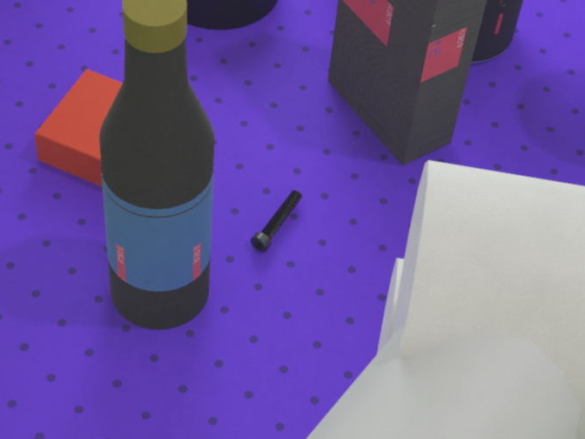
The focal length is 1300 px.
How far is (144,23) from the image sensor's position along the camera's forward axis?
593 mm

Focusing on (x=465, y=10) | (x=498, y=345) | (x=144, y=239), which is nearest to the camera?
(x=498, y=345)

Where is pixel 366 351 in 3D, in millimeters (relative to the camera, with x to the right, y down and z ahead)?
(43, 78, 766)

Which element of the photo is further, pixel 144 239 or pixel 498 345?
pixel 144 239

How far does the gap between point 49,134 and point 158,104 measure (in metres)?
0.204

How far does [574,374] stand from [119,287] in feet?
1.283

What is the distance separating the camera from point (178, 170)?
656 millimetres

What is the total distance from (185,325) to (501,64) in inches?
12.37

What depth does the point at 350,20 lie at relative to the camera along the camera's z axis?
0.837m

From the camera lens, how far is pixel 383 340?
1.800 feet

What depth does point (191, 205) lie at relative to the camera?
2.241 ft

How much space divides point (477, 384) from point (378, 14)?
0.447 metres

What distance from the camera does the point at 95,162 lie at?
0.811 meters

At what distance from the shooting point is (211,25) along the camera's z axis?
920mm

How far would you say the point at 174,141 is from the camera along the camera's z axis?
64.7 centimetres

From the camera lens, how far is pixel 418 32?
0.773 meters

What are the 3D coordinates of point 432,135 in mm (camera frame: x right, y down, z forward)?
(91, -55, 849)

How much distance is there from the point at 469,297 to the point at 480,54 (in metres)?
0.534

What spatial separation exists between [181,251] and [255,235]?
9.7cm

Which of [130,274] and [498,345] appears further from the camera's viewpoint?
[130,274]

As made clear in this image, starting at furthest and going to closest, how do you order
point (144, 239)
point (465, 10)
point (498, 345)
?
point (465, 10) → point (144, 239) → point (498, 345)

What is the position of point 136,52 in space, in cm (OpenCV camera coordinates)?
(-7.4, -7.9, 61.0)
